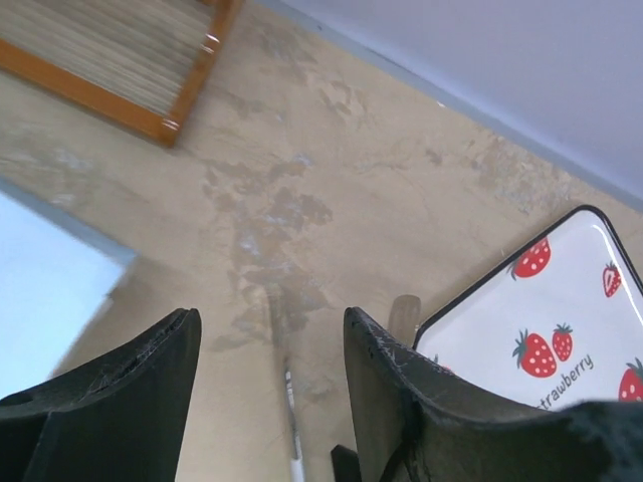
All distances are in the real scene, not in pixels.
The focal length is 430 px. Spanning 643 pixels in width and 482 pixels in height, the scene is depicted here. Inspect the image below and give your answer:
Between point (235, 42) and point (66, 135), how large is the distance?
18.2 cm

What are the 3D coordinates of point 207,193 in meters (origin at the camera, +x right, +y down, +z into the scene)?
(-0.102, -0.042, 0.380)

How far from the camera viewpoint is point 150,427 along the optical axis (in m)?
0.09

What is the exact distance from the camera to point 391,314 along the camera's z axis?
43.4 cm

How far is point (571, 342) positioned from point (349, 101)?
379 millimetres

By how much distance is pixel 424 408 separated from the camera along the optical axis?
6.8cm

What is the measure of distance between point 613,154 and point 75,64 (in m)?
0.61

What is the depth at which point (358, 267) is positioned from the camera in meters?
0.43

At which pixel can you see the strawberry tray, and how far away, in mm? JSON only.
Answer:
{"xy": [564, 291], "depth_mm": 532}

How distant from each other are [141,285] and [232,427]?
140 millimetres

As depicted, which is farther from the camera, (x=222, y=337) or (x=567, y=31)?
(x=567, y=31)

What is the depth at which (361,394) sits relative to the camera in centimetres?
11.3

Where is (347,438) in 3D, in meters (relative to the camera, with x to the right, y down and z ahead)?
(0.023, 0.180, 0.393)

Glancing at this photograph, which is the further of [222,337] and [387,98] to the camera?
[387,98]

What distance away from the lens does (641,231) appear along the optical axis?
618 millimetres

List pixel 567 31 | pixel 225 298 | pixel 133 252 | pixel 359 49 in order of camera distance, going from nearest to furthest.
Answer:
pixel 133 252 → pixel 225 298 → pixel 567 31 → pixel 359 49

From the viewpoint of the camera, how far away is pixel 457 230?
48.7cm

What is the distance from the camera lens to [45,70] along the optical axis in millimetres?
326
